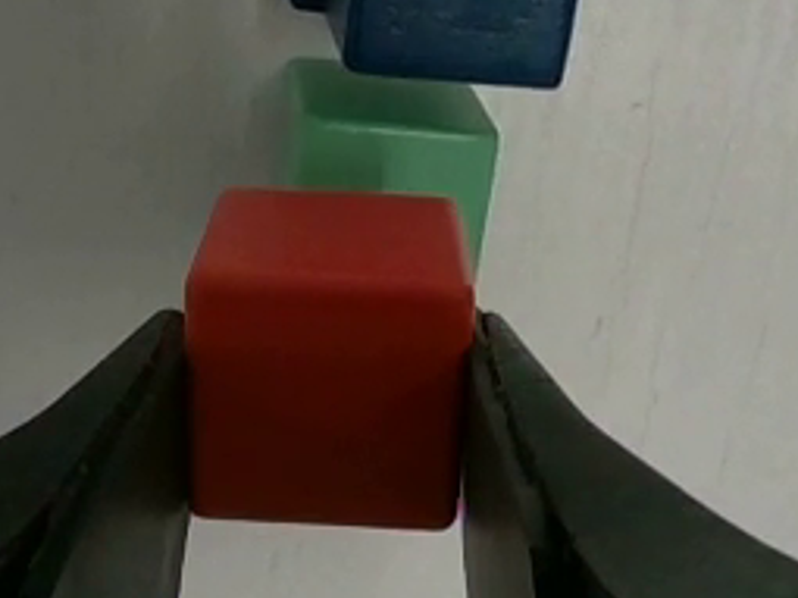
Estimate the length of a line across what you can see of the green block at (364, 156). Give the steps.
Real size ≈ 3.1 cm
Edge pixels: (286, 142), (493, 179)
Size in the image = √((493 − 286)² + (179 − 142)²) = 210 px
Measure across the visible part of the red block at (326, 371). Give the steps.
Real size ≈ 3.8 cm
Edge pixels: (320, 521), (335, 196)
Size in the image = √((335 − 320)² + (521 − 196)²) = 325 px
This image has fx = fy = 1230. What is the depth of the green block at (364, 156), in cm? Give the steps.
Depth = focal length × real size / size in the image = 1230 × 3.1 / 210 = 18.2 cm
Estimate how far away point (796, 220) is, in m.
0.224
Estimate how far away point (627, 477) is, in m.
0.094
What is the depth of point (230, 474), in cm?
13.4
